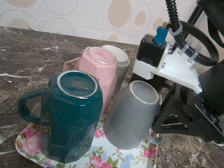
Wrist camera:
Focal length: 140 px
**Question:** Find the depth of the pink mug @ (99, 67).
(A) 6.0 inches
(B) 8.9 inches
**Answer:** (B) 8.9 inches

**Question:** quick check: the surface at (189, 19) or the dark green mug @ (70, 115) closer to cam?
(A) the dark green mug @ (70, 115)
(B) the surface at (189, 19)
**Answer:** (A) the dark green mug @ (70, 115)

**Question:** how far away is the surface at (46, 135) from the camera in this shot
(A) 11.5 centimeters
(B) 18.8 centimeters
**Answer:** (B) 18.8 centimeters

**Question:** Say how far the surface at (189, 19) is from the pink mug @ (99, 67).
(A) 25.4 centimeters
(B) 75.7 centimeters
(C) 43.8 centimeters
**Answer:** (B) 75.7 centimeters

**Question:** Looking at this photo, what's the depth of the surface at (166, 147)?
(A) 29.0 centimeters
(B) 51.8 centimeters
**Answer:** (A) 29.0 centimeters

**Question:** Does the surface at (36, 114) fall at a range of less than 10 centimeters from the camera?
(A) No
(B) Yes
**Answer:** (A) No

